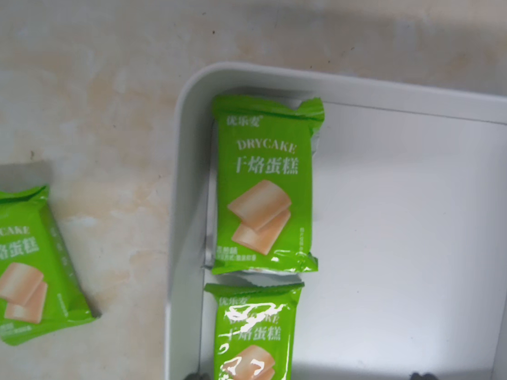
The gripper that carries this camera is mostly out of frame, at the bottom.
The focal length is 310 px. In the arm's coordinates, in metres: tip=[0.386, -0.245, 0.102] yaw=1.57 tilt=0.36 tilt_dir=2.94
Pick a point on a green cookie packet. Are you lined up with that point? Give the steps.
Green cookie packet: pixel (255, 317)
Where the gripper would land: (288, 293)
Offset right in the image ≈ -0.017 m
Offset up in the image ≈ -0.010 m
Image right, in the arm's axes = (cos(yaw), sin(yaw)) = (cos(1.57), sin(1.57)) = (0.001, 1.000)
Image up, in the arm's axes = (-sin(yaw), cos(yaw)) = (-1.000, 0.001)
Move = offset right × image right + offset up × image up = -0.017 × (0.001, 1.000) + (-0.010) × (-1.000, 0.001) = (0.010, -0.017) m
New position = tip + move = (0.386, -0.245) + (0.010, -0.017) = (0.396, -0.262) m
Distance to move = √(0.010² + (-0.017)²) = 0.01972 m
Lined up (within 0.02 m)? 0.01972 < 0.02, so yes
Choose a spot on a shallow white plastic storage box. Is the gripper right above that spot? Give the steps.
Shallow white plastic storage box: pixel (471, 190)
Where the gripper would land: (288, 293)
Offset right in the image ≈ 0.106 m
Offset up in the image ≈ 0.048 m
Image right, in the arm's axes = (cos(yaw), sin(yaw)) = (cos(1.57), sin(1.57)) = (0.001, 1.000)
Image up, in the arm's axes = (-sin(yaw), cos(yaw)) = (-1.000, 0.001)
Move = offset right × image right + offset up × image up = 0.106 × (0.001, 1.000) + 0.048 × (-1.000, 0.001) = (-0.048, 0.106) m
New position = tip + move = (0.386, -0.245) + (-0.048, 0.106) = (0.338, -0.139) m
Distance to move = √((-0.048)² + 0.106²) = 0.116 m
Lined up (within 0.02 m)? 0.116 ≥ 0.02, so no
